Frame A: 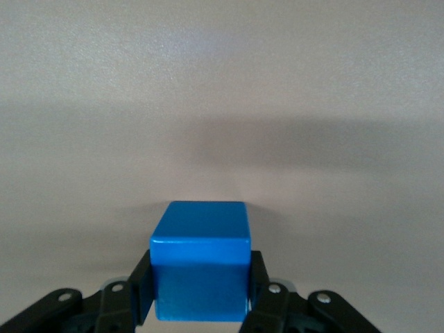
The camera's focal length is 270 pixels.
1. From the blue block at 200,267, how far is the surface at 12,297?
16.0 centimetres
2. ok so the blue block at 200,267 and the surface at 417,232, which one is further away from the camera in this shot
the surface at 417,232
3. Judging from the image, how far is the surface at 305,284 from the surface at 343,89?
13.3 centimetres
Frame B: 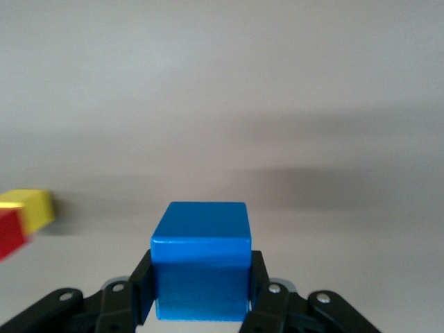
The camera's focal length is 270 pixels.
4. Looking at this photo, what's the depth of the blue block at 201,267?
13.5 centimetres
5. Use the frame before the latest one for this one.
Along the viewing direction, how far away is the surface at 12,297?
19.5 centimetres
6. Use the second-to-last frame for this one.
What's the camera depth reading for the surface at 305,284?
18.8 centimetres
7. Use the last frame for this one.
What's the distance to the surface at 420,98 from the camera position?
30.1 centimetres
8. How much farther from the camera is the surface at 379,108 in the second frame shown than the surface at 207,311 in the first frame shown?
16.8 centimetres
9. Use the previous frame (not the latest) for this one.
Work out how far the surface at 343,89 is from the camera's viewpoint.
15.5 centimetres
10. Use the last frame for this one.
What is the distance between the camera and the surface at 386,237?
35.4 centimetres
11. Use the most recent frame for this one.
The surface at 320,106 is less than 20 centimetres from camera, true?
no
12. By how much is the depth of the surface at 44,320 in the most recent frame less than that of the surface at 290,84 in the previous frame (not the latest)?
6.0 centimetres
